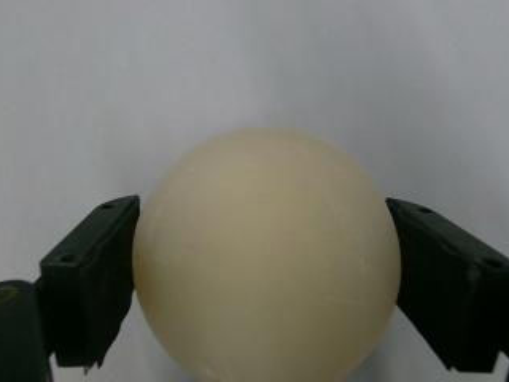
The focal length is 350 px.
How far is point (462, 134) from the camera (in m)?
0.11
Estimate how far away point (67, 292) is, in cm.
6.4
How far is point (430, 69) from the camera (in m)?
0.12
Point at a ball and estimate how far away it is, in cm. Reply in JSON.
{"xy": [266, 250], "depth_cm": 7.1}
